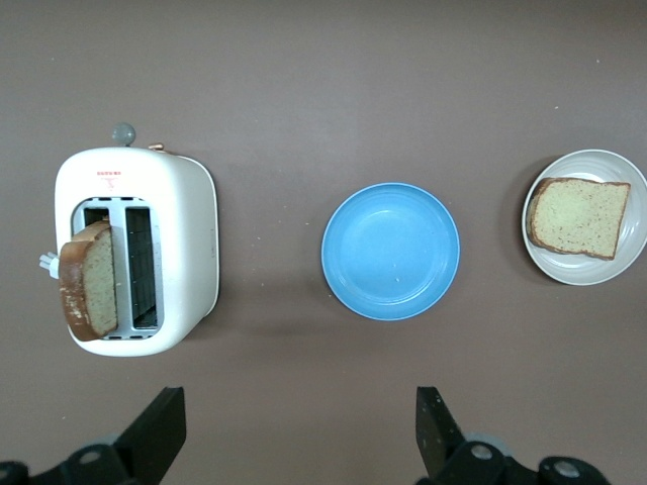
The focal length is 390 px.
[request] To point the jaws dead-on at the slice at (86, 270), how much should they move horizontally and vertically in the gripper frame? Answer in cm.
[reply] left: 20.7 centimeters and up: 2.5 centimeters
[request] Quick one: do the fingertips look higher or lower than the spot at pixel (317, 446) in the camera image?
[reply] higher
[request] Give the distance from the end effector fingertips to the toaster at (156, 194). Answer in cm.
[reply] 30.6 centimeters
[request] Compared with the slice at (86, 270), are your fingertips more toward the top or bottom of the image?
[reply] bottom
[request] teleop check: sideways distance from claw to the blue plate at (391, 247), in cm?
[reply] right: 10.4 centimeters
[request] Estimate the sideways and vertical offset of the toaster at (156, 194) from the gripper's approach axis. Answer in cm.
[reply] left: 16.4 centimeters and up: 9.4 centimeters
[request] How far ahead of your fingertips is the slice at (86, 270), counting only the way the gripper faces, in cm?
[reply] 18.8 centimeters
